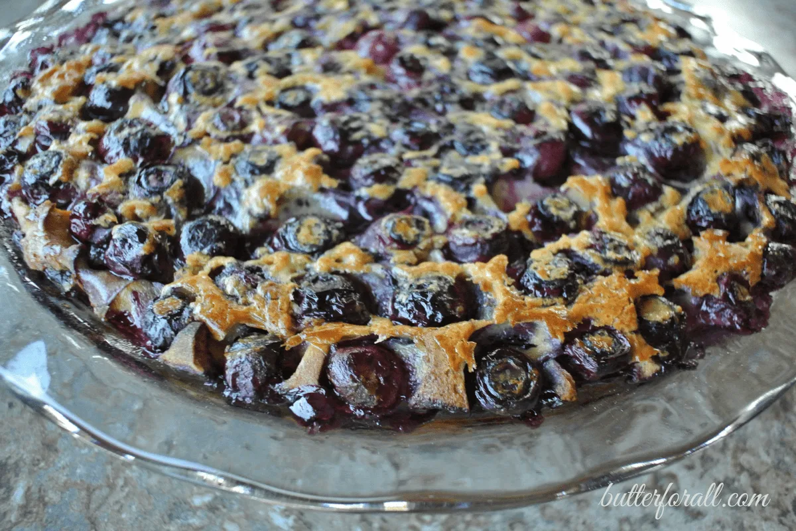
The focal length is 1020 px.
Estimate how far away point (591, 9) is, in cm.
22.6
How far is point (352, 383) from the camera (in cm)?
15.6
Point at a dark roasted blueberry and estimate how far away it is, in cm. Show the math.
Location: (668, 151)
Edges: (632, 139), (704, 162)
Size in pixels = sqrt((704 - 632)**2 + (162 - 139)**2) = 76 px
Actual size ~ 1.4 cm
Depth = focal length * actual size / size in pixels = 1020 * 1.4 / 76 = 18.8 cm
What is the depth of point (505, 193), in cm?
18.3
